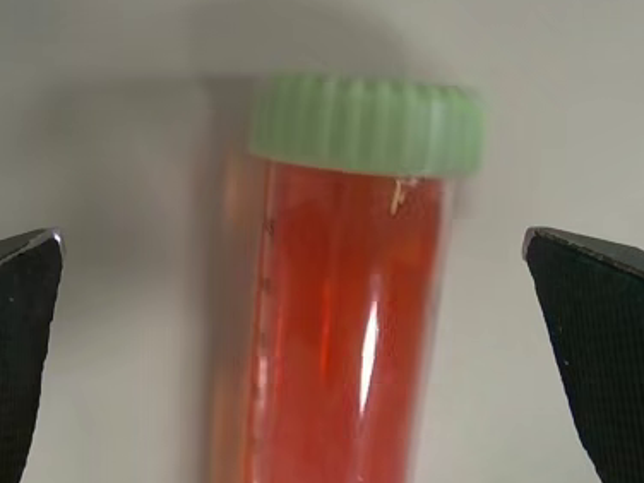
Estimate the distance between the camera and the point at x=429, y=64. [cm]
About 11.8 cm

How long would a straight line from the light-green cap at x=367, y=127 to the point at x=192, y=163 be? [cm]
About 3.5 cm

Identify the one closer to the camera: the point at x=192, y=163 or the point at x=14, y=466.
The point at x=14, y=466

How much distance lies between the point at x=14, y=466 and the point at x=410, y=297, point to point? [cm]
About 6.6 cm

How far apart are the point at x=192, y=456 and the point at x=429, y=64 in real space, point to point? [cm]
About 8.5 cm

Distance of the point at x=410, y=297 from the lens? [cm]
About 11.6 cm

